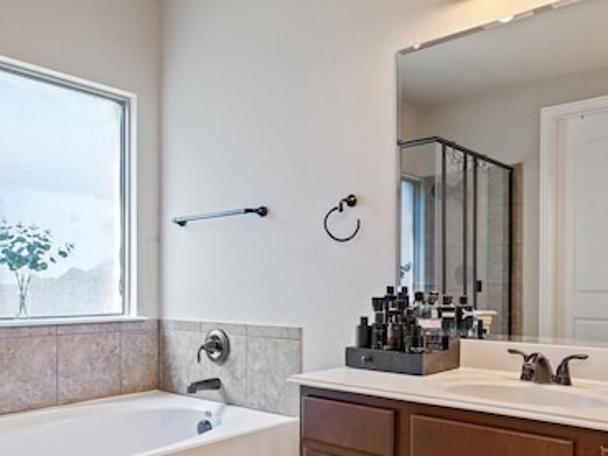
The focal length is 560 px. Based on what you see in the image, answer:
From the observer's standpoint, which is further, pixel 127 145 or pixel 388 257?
pixel 127 145

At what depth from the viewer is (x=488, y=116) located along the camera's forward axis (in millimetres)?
2057

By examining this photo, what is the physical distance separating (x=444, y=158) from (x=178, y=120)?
1.66 meters

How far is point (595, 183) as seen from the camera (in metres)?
1.80

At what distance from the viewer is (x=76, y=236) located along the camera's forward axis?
2.99m

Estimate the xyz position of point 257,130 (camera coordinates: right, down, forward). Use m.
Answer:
(-0.23, -0.47, 2.78)

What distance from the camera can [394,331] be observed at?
195 centimetres

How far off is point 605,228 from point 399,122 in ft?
2.84

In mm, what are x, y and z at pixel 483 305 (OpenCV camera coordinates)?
(656, 285, 2006)

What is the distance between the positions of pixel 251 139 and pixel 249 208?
0.34m

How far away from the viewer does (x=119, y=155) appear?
3.23 metres

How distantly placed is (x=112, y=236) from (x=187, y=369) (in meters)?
0.86

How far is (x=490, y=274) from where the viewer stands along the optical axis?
6.57 feet

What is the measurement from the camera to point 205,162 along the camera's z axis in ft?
9.93

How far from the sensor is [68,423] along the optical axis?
2555mm

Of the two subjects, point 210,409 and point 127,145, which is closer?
point 210,409

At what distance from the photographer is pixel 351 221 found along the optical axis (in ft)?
7.79

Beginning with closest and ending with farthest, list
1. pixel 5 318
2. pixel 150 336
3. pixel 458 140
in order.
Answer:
1. pixel 458 140
2. pixel 5 318
3. pixel 150 336

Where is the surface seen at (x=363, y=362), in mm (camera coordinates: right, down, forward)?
(211, 481, 1939)

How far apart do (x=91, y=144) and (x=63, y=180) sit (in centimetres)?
27

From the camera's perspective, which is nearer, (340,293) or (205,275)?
(340,293)

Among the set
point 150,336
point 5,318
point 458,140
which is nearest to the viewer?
point 458,140

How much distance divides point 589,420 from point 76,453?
2.26 metres
